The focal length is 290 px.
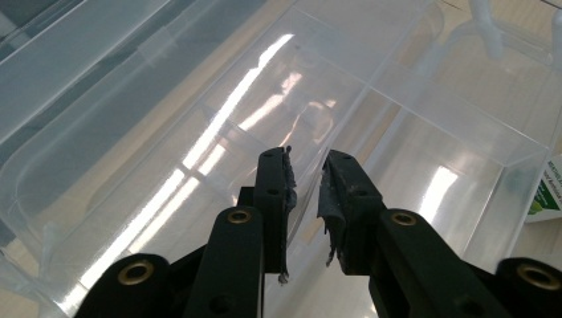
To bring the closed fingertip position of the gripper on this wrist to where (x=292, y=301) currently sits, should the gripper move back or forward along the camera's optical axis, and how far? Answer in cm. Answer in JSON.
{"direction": "forward", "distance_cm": 12.4}

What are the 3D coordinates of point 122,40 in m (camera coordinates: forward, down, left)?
(0.326, -0.136, 0.181)

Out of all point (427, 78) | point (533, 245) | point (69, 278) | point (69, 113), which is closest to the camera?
point (69, 278)

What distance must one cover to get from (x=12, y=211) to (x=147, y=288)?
29.8 cm

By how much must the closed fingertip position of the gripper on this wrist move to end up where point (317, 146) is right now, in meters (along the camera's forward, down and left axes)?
(0.177, -0.020, -0.027)

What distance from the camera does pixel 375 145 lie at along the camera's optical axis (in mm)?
294

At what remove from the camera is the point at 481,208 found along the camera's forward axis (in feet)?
0.893

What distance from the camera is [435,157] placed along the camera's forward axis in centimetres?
29.1

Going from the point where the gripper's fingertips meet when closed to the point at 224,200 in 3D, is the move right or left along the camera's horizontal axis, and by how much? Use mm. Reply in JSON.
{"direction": "left", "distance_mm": 62}

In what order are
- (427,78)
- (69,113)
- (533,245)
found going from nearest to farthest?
(533,245) < (69,113) < (427,78)

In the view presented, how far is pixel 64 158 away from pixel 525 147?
1.518 ft

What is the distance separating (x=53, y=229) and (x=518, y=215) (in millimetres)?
425

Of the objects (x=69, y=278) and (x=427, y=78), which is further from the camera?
(x=427, y=78)

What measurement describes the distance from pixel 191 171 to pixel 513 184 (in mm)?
316

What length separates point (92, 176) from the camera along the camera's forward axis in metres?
0.269

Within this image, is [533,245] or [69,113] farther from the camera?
[69,113]

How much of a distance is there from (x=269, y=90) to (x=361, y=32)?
0.140 meters

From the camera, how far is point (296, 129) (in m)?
0.297

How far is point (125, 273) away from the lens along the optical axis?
0.053 m

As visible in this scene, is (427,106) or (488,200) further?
(427,106)

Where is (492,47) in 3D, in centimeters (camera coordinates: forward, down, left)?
(34.5, -13.6, -25.6)

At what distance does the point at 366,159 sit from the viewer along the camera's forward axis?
28.7 centimetres

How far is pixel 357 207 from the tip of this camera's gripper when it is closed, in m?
0.041

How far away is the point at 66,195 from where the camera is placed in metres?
0.262

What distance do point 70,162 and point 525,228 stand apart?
1.423ft

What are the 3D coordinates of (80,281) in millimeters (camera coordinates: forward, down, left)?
(235, 101, 165)

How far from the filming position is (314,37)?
0.341m
